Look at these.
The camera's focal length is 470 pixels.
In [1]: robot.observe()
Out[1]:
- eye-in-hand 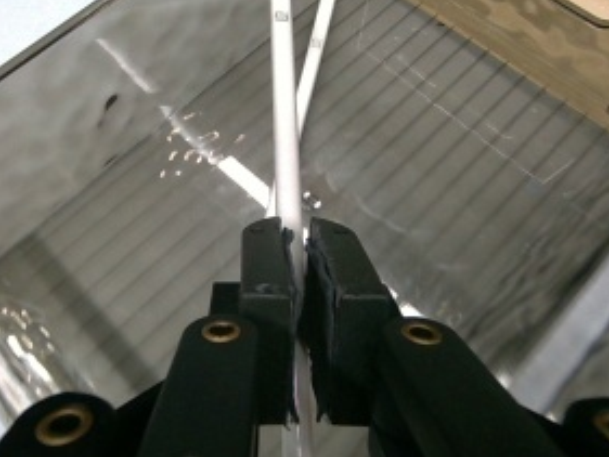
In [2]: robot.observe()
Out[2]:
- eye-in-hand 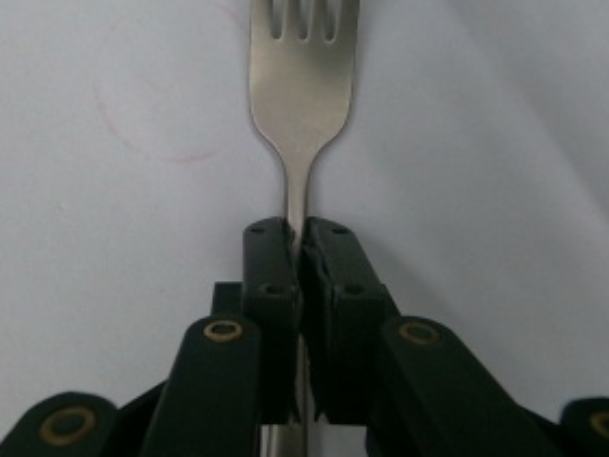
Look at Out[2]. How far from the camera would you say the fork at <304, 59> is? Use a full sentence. The camera is separated from the fork at <304, 59> by 10.7 cm.
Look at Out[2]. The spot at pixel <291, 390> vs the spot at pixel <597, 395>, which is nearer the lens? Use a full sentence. Of the spot at pixel <291, 390> and the spot at pixel <597, 395>, the shallower in depth is the spot at pixel <291, 390>.
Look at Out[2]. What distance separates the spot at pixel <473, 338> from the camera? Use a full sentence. From the lens, the spot at pixel <473, 338> is about 11.3 cm away.
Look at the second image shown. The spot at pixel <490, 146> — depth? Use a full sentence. The estimated depth of the spot at pixel <490, 146> from the camera is 11.2 cm.
